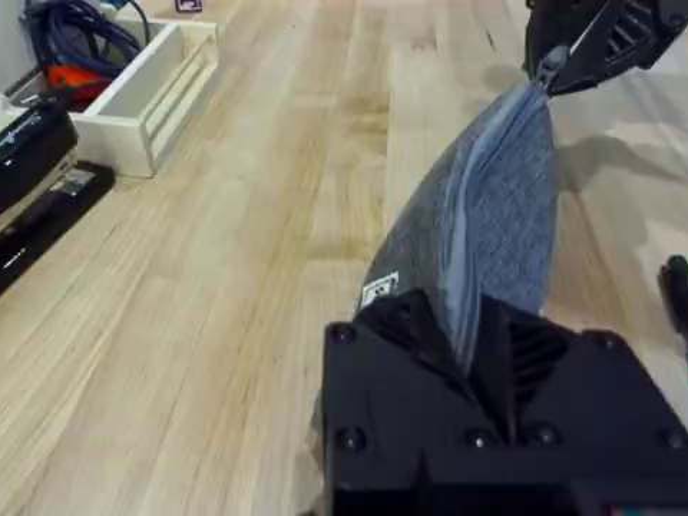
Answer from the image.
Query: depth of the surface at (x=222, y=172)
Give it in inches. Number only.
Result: 14.8
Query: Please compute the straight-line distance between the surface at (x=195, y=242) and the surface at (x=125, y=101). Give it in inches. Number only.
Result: 5.4
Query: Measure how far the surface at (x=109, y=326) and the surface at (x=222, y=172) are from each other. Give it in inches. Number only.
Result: 5.8
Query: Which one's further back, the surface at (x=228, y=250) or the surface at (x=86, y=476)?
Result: surface at (x=228, y=250)
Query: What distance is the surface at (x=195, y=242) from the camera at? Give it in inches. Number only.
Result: 12.6
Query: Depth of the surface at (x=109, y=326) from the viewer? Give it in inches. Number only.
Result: 10.7
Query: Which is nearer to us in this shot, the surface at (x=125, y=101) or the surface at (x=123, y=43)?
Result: surface at (x=125, y=101)
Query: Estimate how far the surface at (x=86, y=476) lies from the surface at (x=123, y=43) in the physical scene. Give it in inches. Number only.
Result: 14.2
